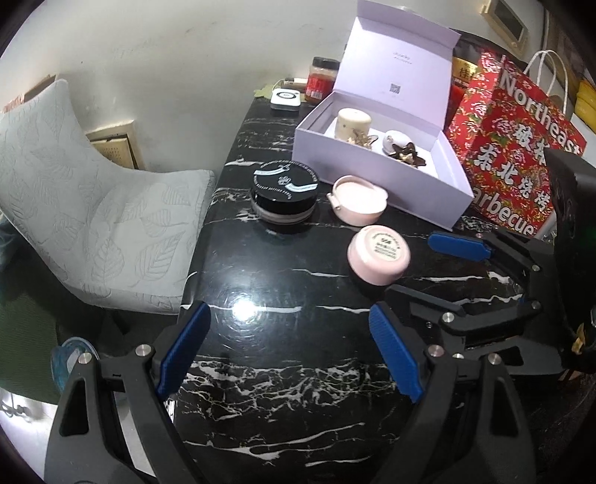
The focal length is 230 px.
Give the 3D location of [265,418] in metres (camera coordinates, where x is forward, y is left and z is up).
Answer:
(0.116, 0.017, -0.118)

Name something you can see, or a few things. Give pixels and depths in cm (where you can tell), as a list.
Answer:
- black marbled worktop [283, 372]: 13.7 cm
- red-filled jar [322, 80]: 39.3 cm
- red floral paper bag [522, 148]
- grey leaf-patterned chair [85, 208]
- open lilac box [379, 175]: 23.1 cm

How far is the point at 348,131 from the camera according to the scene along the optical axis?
0.996 ft

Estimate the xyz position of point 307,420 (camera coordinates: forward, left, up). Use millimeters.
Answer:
(117, -11, -121)

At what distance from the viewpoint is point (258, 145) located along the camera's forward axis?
1.005ft

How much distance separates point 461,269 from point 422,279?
0.07 metres

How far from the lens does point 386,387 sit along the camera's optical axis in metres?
0.13

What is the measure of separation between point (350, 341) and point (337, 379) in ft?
0.10

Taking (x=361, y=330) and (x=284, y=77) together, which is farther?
(x=284, y=77)

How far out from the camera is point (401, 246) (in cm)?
17.3

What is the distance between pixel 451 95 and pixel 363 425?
22.48 inches

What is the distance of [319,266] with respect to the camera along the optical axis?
0.19 metres

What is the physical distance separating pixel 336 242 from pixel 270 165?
10.0 cm

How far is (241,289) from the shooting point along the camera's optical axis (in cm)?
17.4

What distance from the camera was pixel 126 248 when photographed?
48.2 centimetres

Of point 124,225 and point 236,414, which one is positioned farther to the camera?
point 124,225

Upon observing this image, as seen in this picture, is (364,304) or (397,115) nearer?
(364,304)

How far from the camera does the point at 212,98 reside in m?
0.54
